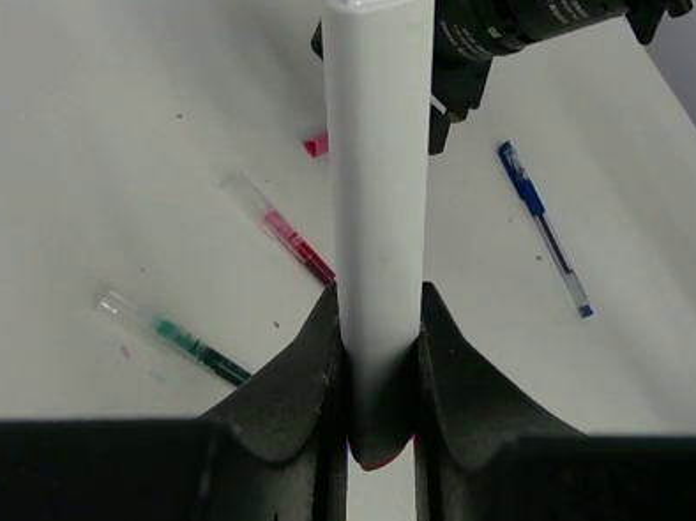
**Question:** Can you tell me whether pixel <276, 67> or pixel <576, 219> is closer to the camera?
**Answer:** pixel <276, 67>

**Question:** Can you tell me whether pixel <465, 218> or pixel <410, 22> is closer to the camera?
**Answer:** pixel <410, 22>

**Question:** Can you tell me whether pixel <355, 230> or pixel <230, 384> is closer to the camera?
**Answer:** pixel <355, 230>

**Question:** Measure how far pixel <355, 230> and pixel <576, 219> are from each other. (Unit: cm) Number only.
**Answer:** 49.4

**Question:** Compute the depth of pixel <564, 444> in camera coordinates. (Unit: cm) Number only.
**Answer:** 3.4

**Question:** I want to know how far pixel <410, 22> is from pixel <564, 444>. (Unit: cm) Number only.
**Answer:** 5.5

**Question:** Judging from the image, how far is pixel <276, 67> from pixel <230, 384> in cm? Number only.
**Answer:** 21.9

